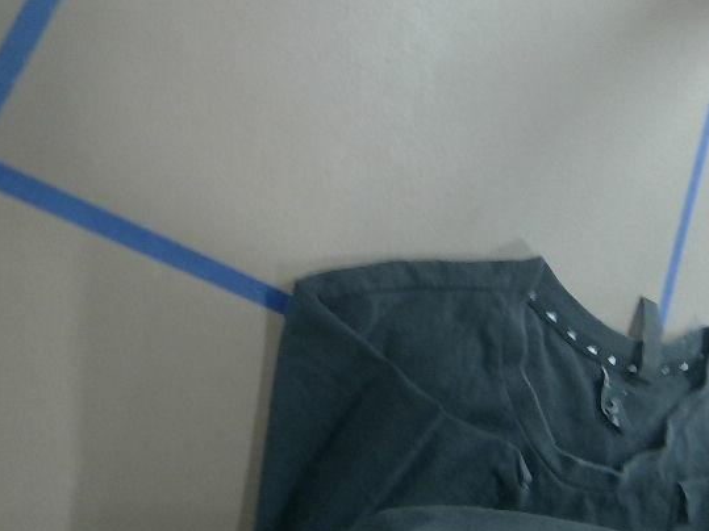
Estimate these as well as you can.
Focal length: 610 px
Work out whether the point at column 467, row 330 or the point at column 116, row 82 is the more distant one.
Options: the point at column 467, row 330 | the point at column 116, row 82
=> the point at column 467, row 330
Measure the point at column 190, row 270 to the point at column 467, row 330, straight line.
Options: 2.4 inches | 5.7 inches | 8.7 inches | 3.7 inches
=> 5.7 inches
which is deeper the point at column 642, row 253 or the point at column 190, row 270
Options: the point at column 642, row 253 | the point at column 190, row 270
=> the point at column 642, row 253
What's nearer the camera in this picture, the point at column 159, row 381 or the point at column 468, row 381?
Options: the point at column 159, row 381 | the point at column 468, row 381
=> the point at column 159, row 381
